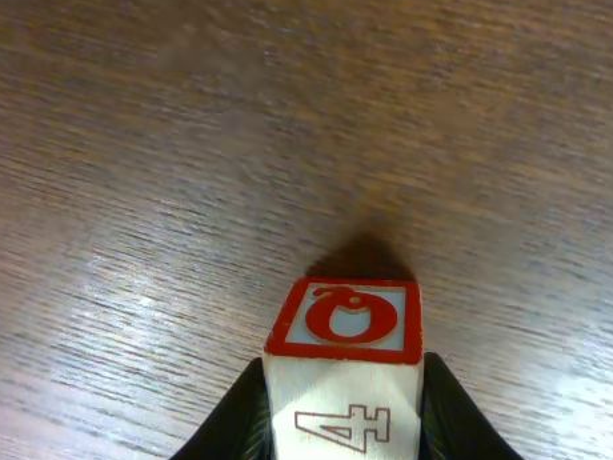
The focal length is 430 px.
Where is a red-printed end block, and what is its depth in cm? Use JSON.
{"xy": [347, 319], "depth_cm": 8.8}
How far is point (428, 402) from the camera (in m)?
0.077
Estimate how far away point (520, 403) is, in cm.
10.9
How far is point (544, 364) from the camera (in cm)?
10.4
